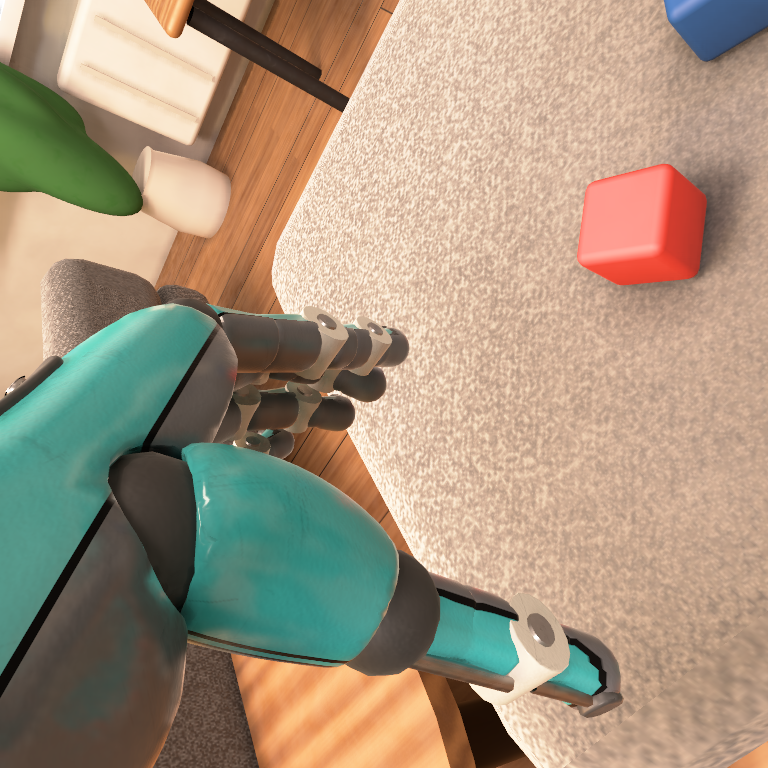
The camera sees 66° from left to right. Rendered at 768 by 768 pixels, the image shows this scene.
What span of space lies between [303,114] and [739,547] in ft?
6.755

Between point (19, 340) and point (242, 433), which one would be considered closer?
point (242, 433)

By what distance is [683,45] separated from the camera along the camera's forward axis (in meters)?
0.356

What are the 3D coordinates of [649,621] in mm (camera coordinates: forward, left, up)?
(318, -144, -128)

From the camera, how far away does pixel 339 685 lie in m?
0.721

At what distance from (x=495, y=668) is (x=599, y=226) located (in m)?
0.293

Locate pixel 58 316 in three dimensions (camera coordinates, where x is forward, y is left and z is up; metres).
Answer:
(1.429, 0.790, 0.164)

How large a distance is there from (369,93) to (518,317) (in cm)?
34.8

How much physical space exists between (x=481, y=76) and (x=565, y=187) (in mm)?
154

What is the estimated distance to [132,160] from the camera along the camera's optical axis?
256.6 cm

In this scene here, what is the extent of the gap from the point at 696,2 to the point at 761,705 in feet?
1.190

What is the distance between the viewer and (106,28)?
6.822 feet

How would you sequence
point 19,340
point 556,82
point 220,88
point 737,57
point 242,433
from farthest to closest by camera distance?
point 19,340 → point 220,88 → point 556,82 → point 737,57 → point 242,433

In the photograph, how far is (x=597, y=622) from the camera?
337 millimetres

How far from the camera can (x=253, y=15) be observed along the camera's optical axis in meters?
2.404

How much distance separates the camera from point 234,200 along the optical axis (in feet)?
7.781

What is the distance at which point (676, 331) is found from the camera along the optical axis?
0.330 meters

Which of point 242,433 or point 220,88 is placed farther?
point 220,88

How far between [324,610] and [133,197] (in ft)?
7.989

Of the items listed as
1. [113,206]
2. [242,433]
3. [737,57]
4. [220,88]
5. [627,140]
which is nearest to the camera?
[242,433]

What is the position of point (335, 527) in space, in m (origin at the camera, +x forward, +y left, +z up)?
(0.062, 0.005, -0.015)

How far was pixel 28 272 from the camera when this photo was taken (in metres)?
2.688

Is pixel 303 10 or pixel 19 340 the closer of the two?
pixel 303 10
